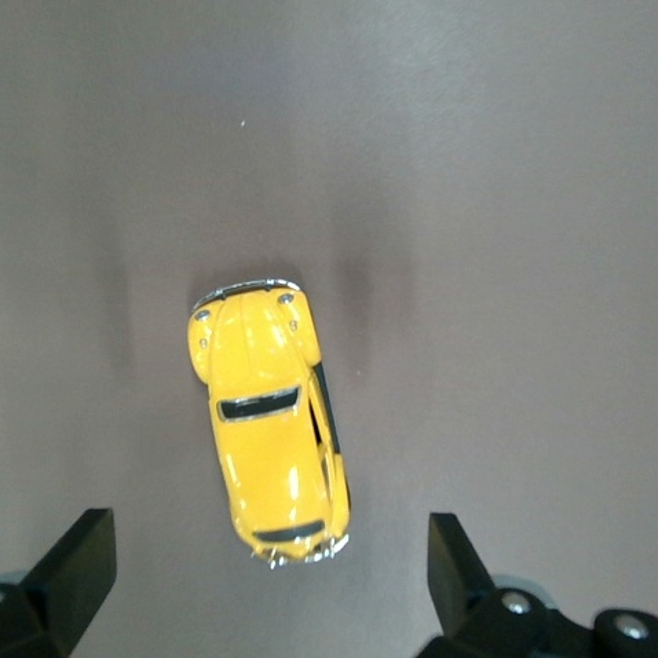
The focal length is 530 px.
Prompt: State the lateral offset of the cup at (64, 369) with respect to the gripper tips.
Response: No cup in this image

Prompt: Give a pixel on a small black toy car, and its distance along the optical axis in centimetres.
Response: No small black toy car visible

